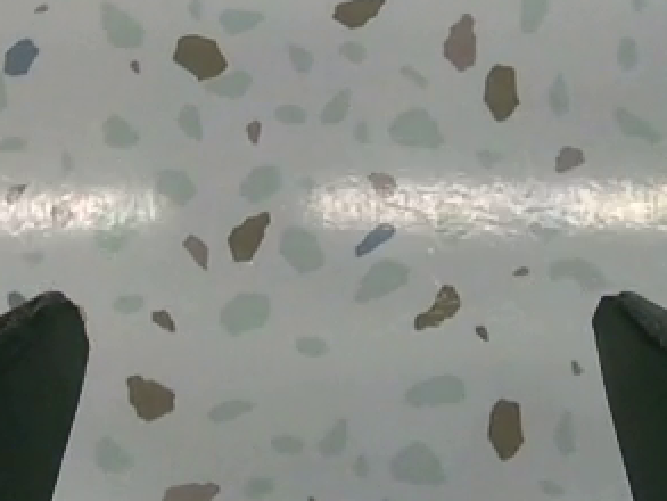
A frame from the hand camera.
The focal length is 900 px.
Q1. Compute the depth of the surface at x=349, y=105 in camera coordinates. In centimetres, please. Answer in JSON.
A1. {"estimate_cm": 32.8}

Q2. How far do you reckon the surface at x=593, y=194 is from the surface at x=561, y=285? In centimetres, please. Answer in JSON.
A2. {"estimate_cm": 3.4}

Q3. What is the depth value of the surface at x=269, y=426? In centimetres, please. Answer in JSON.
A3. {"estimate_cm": 32.5}

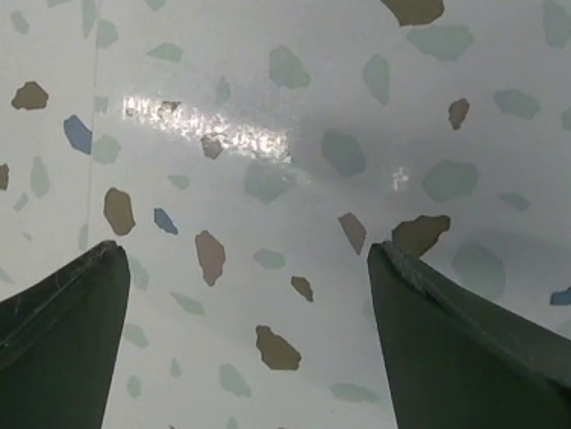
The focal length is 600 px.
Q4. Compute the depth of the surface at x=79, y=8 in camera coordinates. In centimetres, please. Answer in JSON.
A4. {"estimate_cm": 20.1}

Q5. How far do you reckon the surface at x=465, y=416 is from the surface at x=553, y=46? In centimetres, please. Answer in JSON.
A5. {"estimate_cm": 10.4}

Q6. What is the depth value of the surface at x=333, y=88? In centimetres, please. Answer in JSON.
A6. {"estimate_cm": 17.6}

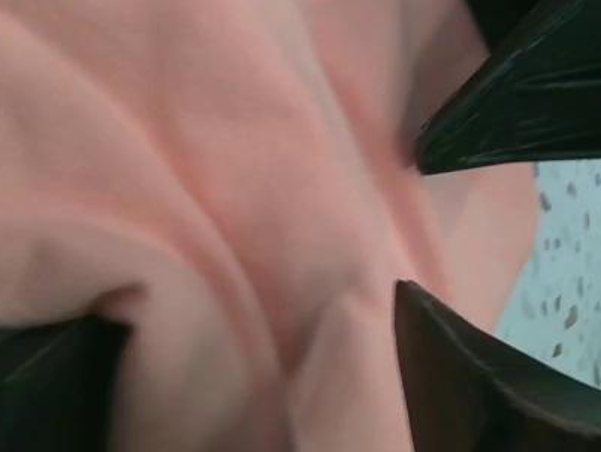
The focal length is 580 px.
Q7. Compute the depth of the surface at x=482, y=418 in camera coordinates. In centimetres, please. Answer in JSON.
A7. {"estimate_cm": 8.1}

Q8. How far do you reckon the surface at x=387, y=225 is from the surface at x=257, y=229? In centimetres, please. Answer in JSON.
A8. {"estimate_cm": 5.3}

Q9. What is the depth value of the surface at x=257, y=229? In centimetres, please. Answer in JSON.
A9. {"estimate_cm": 14.4}

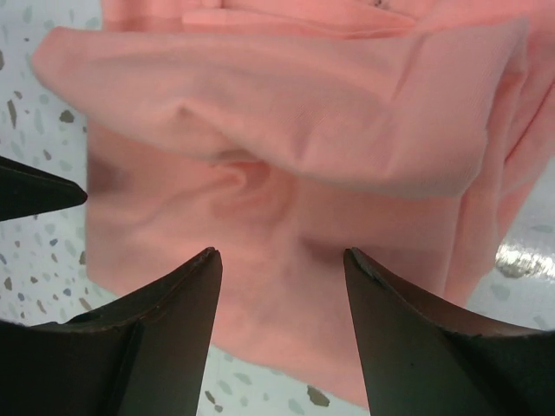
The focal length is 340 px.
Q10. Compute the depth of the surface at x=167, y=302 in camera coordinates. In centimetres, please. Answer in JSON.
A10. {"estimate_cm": 8.5}

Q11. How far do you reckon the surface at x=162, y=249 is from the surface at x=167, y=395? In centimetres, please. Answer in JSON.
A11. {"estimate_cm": 13.3}

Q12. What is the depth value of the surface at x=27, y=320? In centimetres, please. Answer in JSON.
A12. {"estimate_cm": 42.9}

